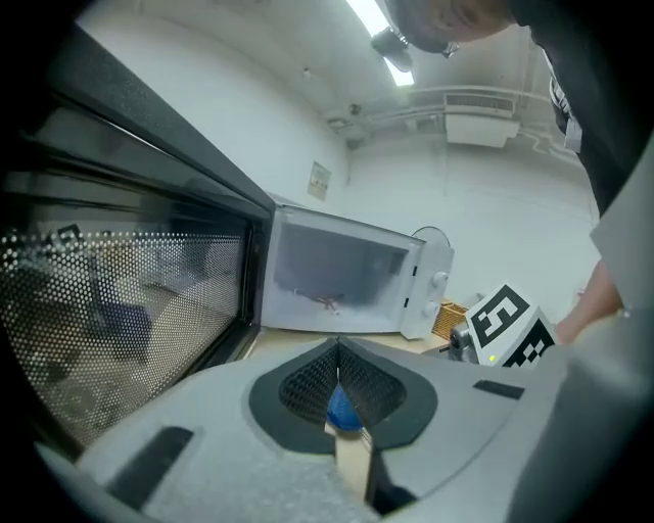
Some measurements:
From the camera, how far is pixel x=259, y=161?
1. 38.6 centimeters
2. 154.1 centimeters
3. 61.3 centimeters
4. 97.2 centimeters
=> 2. 154.1 centimeters
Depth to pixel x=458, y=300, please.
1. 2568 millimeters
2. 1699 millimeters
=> 2. 1699 millimeters
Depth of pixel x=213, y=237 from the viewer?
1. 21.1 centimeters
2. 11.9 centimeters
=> 2. 11.9 centimeters
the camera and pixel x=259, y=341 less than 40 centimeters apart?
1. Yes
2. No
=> 1. Yes
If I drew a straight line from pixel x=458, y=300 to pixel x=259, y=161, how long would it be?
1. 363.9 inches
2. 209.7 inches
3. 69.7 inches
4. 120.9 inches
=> 4. 120.9 inches
